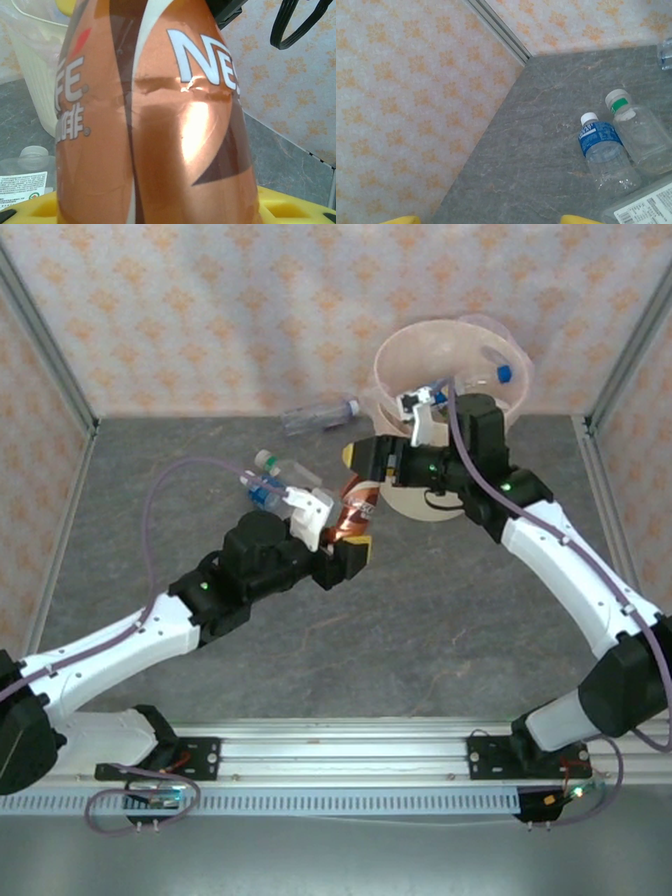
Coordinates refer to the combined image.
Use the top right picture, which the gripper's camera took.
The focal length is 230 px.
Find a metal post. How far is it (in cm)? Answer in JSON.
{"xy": [498, 26], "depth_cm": 73.7}
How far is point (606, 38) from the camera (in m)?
0.551
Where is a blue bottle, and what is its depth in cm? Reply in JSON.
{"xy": [605, 153], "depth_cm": 36.5}
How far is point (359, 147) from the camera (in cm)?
63.0
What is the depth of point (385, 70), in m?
0.621
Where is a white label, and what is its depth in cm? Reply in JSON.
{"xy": [648, 212], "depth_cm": 29.2}
